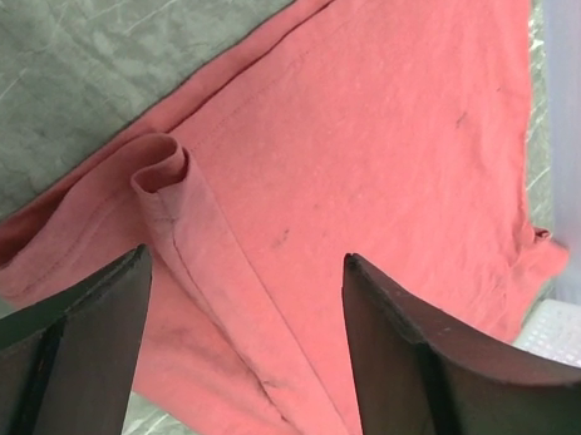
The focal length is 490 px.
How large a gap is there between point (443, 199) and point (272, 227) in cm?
18.5

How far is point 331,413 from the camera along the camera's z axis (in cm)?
42.6

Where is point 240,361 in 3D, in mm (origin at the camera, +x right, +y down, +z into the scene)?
(-31, 89, 306)

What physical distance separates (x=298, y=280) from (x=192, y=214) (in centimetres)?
11.1

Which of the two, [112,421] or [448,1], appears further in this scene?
[448,1]

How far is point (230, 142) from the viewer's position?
0.232 metres

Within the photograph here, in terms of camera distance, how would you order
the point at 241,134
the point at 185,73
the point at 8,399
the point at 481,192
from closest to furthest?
the point at 8,399
the point at 185,73
the point at 241,134
the point at 481,192

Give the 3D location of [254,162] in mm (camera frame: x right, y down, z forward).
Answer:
(-19, -28, 248)

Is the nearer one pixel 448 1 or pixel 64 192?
pixel 64 192

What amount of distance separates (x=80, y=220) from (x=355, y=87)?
0.165 m

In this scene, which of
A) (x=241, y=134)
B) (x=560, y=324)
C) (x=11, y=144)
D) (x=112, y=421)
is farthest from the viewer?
(x=560, y=324)

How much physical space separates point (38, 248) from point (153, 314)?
0.080 m

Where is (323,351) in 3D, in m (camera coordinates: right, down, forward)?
(0.024, 0.100, 0.372)

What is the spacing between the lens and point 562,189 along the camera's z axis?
0.571m

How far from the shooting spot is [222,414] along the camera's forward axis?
0.310m

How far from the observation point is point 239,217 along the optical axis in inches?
10.06

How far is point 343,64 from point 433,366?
0.216 metres

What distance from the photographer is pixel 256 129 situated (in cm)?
24.0

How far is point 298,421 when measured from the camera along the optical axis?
37.7 cm

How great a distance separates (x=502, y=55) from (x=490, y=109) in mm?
42

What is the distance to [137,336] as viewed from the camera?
13.3cm

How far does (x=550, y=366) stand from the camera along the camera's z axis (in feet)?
0.235
